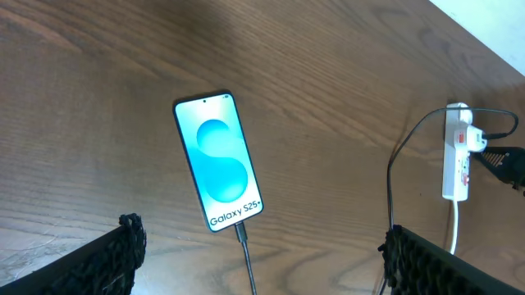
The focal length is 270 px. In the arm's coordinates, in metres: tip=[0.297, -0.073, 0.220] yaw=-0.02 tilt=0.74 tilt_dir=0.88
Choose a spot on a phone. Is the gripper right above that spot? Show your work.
Phone: at (218, 161)
Going straight down, the gripper lands at: (161, 195)
Error right in the image ≈ 0.060 m
Error up in the image ≈ 0.040 m
Image right, in the arm's axes = (cos(yaw), sin(yaw)) = (cos(-0.02), sin(-0.02)) = (1.000, -0.020)
Image up, in the arm's axes = (-sin(yaw), cos(yaw)) = (0.020, 1.000)
Move = error right * image right + error up * image up = 0.060 * (1.000, -0.020) + 0.040 * (0.020, 1.000) = (0.061, 0.039) m
Target = tip + move = (0.297, -0.073) + (0.061, 0.039) = (0.358, -0.034) m
Distance to move = sqrt(0.061^2 + 0.039^2) = 0.072 m
Lined up (within 0.02 m)? 0.072 >= 0.02, so no
